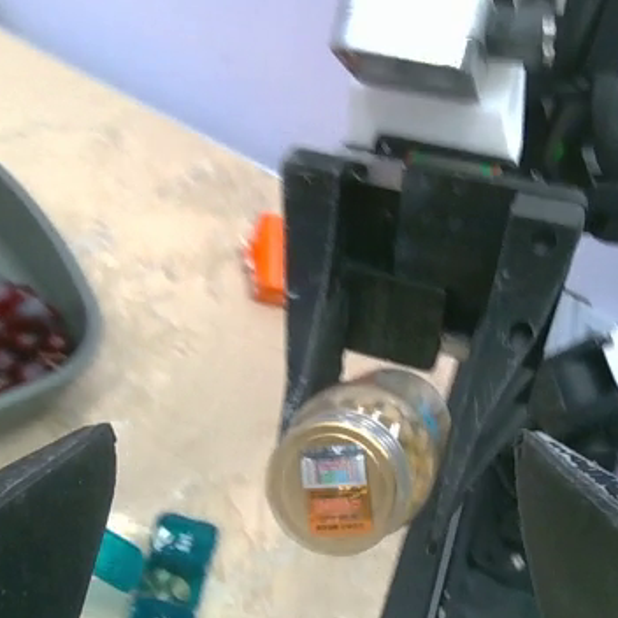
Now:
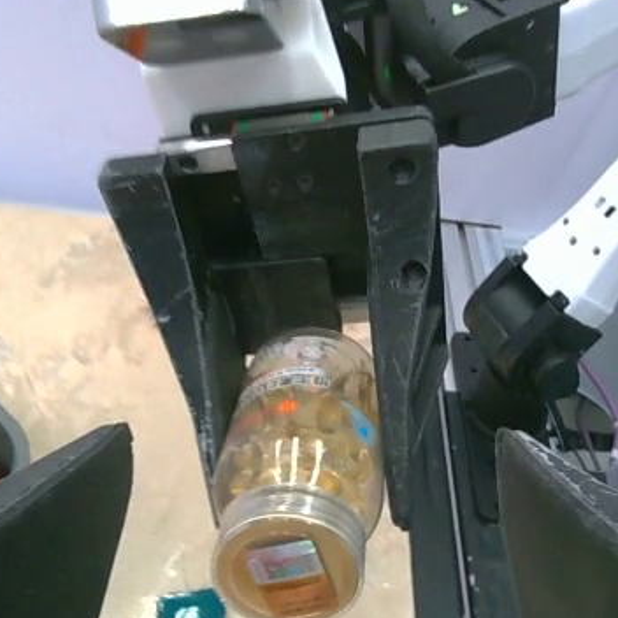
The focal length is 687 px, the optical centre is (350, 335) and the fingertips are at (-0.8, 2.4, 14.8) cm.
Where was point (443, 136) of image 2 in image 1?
[590, 225]
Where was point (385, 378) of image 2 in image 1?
[462, 414]
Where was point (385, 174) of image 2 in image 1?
[526, 240]
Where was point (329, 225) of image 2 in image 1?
[461, 265]
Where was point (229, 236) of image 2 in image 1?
[370, 243]
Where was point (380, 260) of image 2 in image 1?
[495, 311]
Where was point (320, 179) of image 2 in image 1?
[468, 224]
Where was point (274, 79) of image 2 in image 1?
[459, 126]
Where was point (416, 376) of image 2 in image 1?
[491, 424]
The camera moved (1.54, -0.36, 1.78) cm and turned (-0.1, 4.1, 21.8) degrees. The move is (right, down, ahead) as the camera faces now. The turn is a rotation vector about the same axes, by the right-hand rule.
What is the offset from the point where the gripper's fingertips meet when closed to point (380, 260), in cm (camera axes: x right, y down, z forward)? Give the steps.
Match in image 1: (495, 311)
Lens distortion: small
Corrected for the turn = (495, 311) rotated by (0.1, -4.1, -21.8) degrees = (426, 268)
Disparity in x = 426 - 380 = 46 px
Pixels from centre = 426 - 350 = 76 px
Depth = (focal length * move right - pixels from centre * move ahead) / disparity = (687 * 1.54 - 76 * 1.78) / 46 = (1057.98 - 135.28) / 46 = 922.7 / 46 = 20.1 cm
Right of the camera = (x - centre x) * depth / focal length = (380 - 350) * 20.1 / 687 = 0.9 cm
Down from the camera = (y - centre y) * depth / focal length = (260 - 335) * 20.1 / 687 = -2.2 cm
From the fingertips = (right, down, depth) - fingertips = (0.9, -2.2, 20.1) - (-0.8, 2.4, 14.8) = (1.7, -4.6, 5.3) cm
Between the fingers? no
